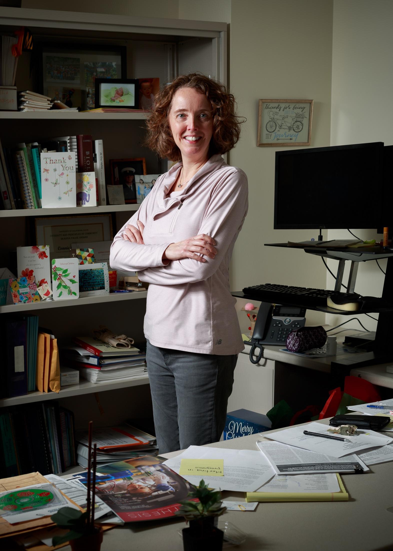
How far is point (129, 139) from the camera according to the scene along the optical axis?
291cm

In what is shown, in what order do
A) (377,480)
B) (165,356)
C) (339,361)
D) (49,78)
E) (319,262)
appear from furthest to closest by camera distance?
(319,262)
(49,78)
(339,361)
(165,356)
(377,480)

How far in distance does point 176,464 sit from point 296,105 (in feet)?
7.32

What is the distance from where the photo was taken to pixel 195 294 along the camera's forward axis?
168 centimetres

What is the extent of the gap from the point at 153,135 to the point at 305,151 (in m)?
0.82

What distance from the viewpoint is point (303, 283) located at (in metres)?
3.12

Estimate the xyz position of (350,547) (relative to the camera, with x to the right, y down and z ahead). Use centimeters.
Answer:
(25, 45, 94)

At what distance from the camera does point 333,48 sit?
303 cm

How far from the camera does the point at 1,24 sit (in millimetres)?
2326

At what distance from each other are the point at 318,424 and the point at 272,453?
0.81 feet

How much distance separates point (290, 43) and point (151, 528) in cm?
259

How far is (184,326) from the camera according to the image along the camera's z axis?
5.47ft

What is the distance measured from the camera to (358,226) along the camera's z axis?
2359 millimetres

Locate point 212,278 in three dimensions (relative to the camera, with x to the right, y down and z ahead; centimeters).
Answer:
(5, 1, 169)

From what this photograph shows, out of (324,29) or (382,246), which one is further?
(324,29)

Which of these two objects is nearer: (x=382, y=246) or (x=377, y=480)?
(x=377, y=480)

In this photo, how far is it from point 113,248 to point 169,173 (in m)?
0.32

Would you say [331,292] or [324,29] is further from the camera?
[324,29]

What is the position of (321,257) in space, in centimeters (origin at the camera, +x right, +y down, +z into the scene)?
(69, -10, 314)

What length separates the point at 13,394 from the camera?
2.44 m

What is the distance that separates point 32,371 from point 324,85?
2.07 metres

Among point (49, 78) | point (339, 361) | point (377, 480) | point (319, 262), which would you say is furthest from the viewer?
point (319, 262)

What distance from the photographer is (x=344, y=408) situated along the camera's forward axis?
1.79 metres
